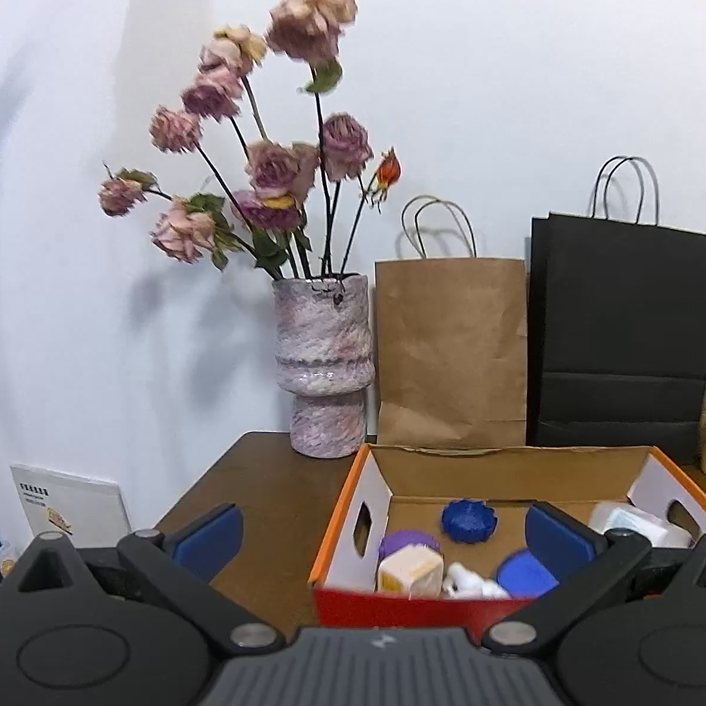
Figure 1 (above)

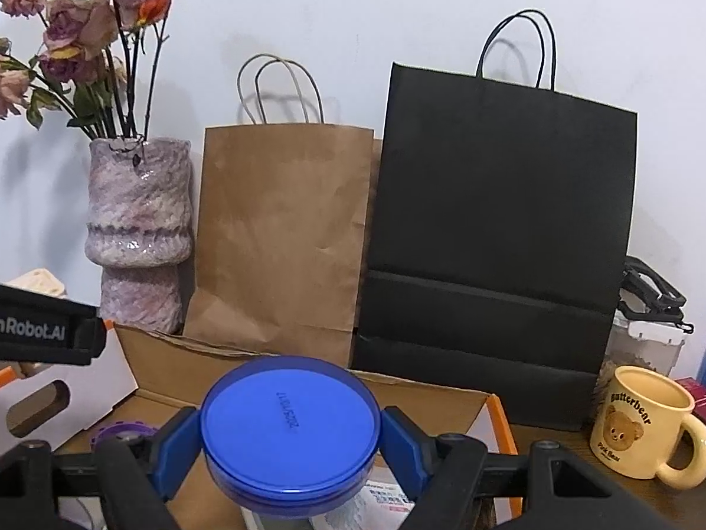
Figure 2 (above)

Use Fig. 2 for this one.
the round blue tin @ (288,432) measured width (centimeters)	5.7
